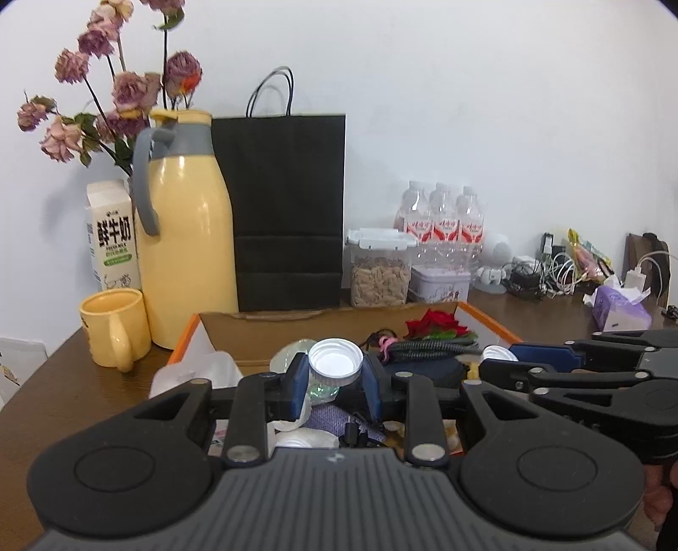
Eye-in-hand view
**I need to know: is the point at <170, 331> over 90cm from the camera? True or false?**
false

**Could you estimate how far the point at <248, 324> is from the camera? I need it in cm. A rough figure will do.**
~35cm

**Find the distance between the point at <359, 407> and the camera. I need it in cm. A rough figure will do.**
~26cm

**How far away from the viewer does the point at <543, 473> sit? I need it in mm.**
~44mm

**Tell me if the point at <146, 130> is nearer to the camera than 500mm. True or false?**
true

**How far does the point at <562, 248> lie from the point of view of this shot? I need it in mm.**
~672mm

